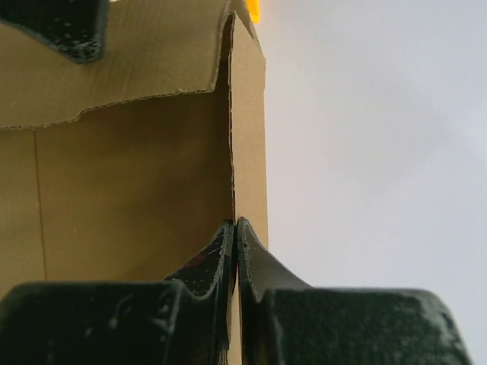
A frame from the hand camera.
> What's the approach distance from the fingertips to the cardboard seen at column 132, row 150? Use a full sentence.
In the gripper's forward direction, the gap from the tips to the cardboard seen at column 132, row 150 measures 2.8 in.
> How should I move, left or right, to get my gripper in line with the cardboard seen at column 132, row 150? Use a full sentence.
The cardboard seen at column 132, row 150 lies to the gripper's left.
